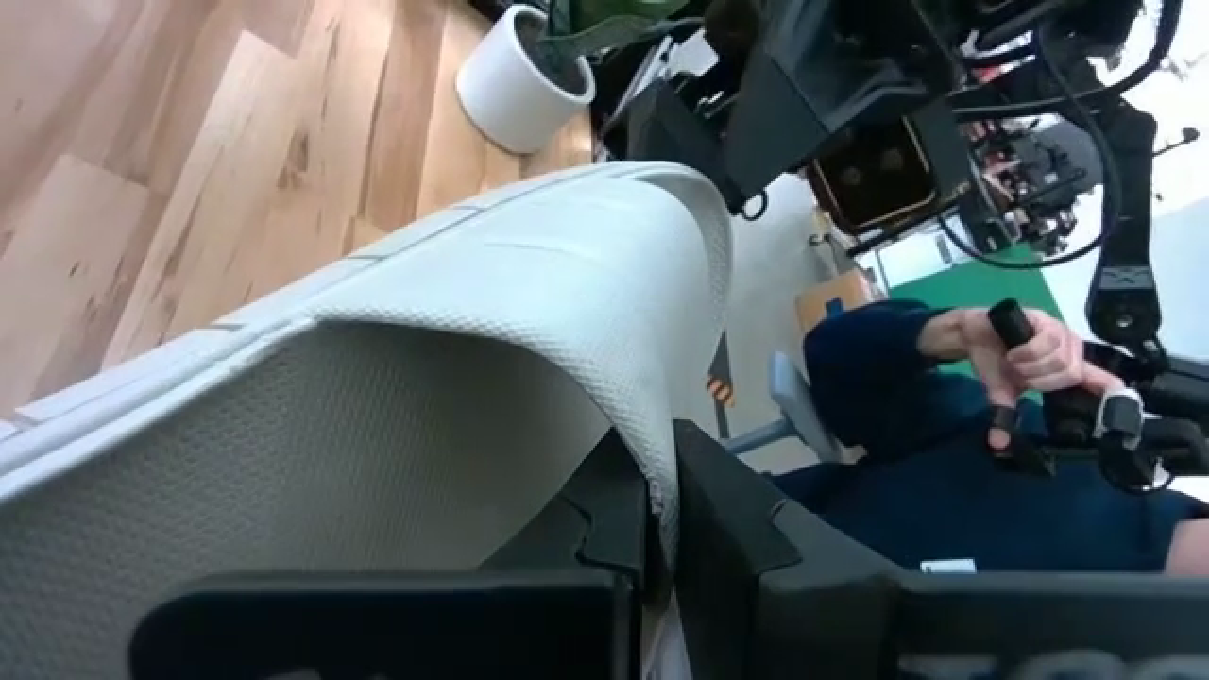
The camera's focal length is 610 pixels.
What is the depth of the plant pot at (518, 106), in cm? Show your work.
True span ≈ 9.0 cm
Edge pixels: (483, 42), (562, 126)
Span in pixels = sqrt((562 - 483)^2 + (126 - 42)^2) = 115 px
Depth = focal length * true span / span in pixels = 610 * 9.0 / 115 = 47.7 cm
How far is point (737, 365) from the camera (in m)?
2.735
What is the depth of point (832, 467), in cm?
96.0
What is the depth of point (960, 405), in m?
0.881
